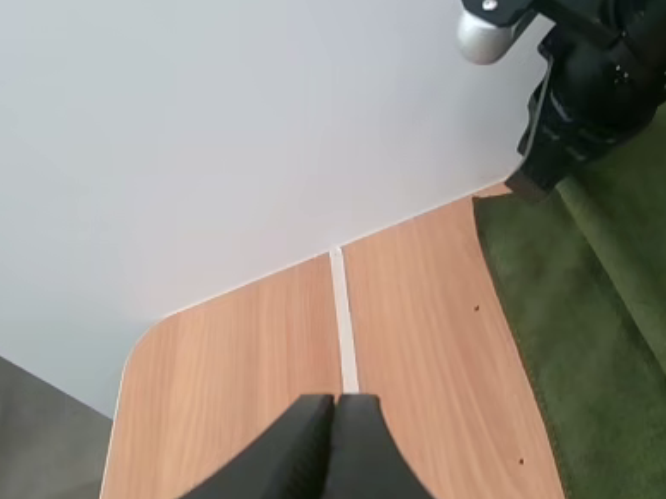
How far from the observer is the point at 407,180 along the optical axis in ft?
1.757

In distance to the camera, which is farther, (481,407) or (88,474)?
(88,474)

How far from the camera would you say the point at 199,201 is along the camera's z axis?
0.536 metres

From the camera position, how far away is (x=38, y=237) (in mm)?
551

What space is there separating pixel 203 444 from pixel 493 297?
0.807ft

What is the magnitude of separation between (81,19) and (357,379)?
29.6cm

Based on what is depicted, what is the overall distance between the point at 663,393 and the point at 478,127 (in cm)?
23.7

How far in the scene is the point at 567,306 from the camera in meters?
0.434

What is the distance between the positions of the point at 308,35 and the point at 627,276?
263 mm

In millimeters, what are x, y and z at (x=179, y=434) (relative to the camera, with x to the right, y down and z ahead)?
(-119, 146, 537)

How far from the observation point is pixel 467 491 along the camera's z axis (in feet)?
1.289

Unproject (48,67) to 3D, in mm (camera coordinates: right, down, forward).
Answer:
(-178, -115, 443)

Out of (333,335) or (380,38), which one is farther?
(333,335)

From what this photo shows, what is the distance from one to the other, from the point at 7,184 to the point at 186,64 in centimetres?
16.9

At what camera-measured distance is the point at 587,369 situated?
1.309ft

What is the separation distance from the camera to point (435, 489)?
0.403 m

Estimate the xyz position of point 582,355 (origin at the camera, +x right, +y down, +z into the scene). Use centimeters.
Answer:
(15.8, 6.8, 40.7)

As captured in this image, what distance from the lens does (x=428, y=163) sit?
0.525 m

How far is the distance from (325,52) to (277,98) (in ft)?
0.160

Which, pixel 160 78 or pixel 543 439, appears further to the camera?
pixel 160 78

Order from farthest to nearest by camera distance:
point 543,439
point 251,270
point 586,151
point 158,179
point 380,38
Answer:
point 251,270, point 158,179, point 380,38, point 543,439, point 586,151

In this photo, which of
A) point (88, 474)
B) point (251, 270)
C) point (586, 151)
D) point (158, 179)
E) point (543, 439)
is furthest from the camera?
point (88, 474)

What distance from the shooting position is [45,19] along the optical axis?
0.420m
